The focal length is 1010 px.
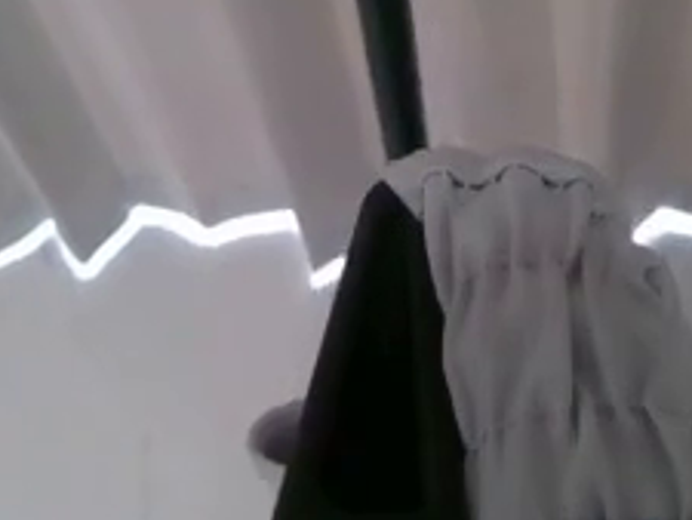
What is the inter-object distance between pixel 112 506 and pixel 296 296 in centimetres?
37.8

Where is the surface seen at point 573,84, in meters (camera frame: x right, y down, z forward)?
(0.285, -0.219, 1.242)

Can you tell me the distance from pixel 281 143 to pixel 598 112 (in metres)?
0.431

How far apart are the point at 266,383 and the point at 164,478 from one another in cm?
18.3

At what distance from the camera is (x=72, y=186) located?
150.7 centimetres

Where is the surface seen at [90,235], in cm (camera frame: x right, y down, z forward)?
(-39.5, -3.8, 156.5)

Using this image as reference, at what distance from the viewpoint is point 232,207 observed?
1541 millimetres

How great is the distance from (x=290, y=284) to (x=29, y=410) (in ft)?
1.338

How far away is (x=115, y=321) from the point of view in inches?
58.27

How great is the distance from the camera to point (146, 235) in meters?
1.557

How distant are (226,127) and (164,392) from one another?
1.239ft

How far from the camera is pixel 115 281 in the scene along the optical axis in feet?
4.981

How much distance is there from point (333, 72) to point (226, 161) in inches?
10.90

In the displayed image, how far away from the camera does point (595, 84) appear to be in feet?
4.027

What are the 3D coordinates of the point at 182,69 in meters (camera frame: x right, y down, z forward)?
(-0.212, -0.250, 1.310)

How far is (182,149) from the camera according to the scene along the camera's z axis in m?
1.462

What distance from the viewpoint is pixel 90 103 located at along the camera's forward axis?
4.557ft

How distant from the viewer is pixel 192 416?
54.14 inches
